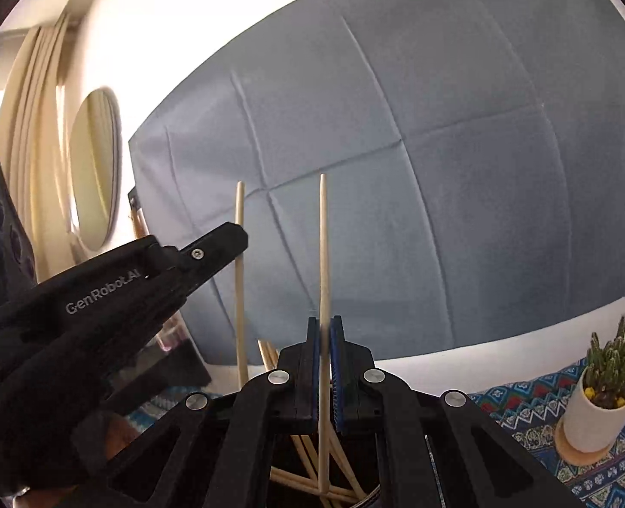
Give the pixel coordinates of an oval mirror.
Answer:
(96, 167)

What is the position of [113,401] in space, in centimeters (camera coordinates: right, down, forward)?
(-43.0, 30.9, 37.7)

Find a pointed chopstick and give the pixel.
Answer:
(323, 240)

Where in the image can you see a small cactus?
(612, 361)

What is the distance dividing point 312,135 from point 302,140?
0.02 m

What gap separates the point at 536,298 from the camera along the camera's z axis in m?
0.27

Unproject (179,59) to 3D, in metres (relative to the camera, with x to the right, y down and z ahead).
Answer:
(-0.287, -0.418, 0.398)

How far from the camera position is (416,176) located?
11.83 inches

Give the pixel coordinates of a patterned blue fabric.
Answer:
(622,471)

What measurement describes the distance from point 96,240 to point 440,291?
3.343 ft

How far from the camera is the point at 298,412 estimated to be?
2.64 inches

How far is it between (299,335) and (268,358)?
294 mm

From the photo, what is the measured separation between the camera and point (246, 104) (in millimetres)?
368

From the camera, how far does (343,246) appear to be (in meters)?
0.37

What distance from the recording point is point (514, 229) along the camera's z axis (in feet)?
0.86

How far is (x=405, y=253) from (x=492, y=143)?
7.39 inches

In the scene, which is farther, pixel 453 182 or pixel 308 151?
pixel 308 151

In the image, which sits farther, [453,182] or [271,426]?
[453,182]

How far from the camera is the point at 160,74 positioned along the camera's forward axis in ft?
1.41

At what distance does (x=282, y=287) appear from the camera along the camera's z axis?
1.405 ft

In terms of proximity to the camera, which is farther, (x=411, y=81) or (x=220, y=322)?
(x=220, y=322)
